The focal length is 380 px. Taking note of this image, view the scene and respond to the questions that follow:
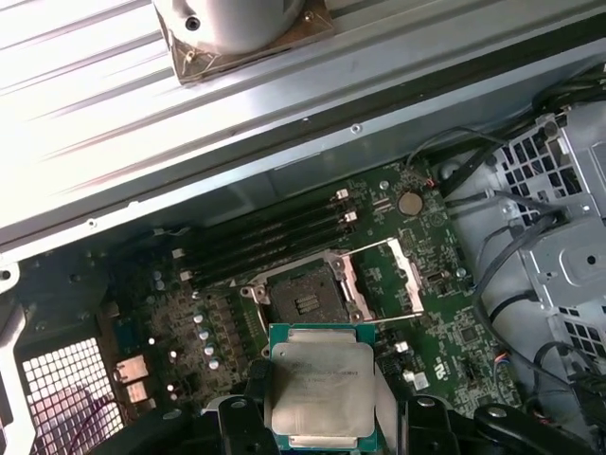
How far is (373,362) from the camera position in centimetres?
15.5

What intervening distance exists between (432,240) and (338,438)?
0.214 metres

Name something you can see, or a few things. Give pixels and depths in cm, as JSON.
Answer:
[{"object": "cpu cover", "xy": [416, 281], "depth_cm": 32.4}]

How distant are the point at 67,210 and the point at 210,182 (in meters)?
0.072

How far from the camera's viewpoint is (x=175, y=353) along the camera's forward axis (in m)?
0.317

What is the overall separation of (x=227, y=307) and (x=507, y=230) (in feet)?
0.850

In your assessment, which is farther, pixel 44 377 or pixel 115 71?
pixel 115 71

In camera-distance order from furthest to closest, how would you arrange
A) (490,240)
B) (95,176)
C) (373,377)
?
(95,176)
(490,240)
(373,377)

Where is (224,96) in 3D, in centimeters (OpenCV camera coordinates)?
(-7.4, -13.2, 36.5)

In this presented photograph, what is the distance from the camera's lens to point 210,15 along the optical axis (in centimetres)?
31.9

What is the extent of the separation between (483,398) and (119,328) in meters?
0.315

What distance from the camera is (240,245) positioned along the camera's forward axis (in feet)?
1.080

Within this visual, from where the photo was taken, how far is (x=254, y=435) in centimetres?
9.5

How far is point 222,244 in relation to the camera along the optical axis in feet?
1.082

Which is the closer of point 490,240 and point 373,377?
point 373,377

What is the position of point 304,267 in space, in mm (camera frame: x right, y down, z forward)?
(3, 31, 325)

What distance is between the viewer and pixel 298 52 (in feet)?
1.200

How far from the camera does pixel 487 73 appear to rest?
0.184 metres
